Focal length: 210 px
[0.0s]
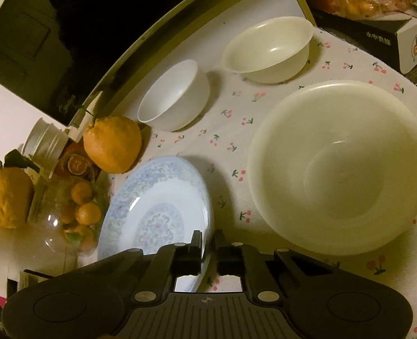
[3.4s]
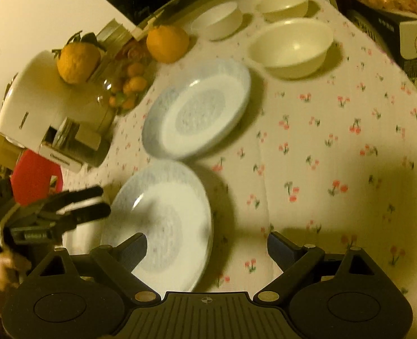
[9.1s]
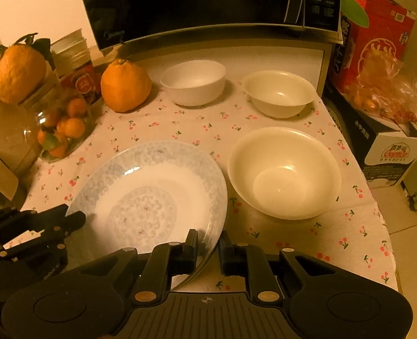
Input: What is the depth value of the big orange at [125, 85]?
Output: Around 31.0 centimeters
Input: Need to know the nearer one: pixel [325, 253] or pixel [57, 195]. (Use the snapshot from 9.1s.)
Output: Pixel [325, 253]
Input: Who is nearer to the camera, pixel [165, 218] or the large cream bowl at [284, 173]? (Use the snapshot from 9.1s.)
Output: Pixel [165, 218]
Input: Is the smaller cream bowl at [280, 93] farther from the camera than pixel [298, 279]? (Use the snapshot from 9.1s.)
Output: Yes
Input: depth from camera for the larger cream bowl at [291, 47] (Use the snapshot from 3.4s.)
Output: Around 24.1 centimeters
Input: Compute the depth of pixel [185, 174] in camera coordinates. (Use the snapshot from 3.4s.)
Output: Around 22.1 centimeters
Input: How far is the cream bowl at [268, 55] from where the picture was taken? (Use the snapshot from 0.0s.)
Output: Around 23.7 centimeters
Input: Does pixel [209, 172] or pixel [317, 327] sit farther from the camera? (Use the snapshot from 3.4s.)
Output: Pixel [209, 172]
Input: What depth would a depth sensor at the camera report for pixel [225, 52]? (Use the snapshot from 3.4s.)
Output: Around 33.5 centimeters
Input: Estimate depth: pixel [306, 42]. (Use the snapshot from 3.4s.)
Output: Around 22.2 centimeters
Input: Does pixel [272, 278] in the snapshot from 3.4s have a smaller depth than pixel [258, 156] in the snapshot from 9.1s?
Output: Yes
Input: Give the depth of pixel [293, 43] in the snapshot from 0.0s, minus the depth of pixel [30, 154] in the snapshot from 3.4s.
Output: -42.3 centimeters
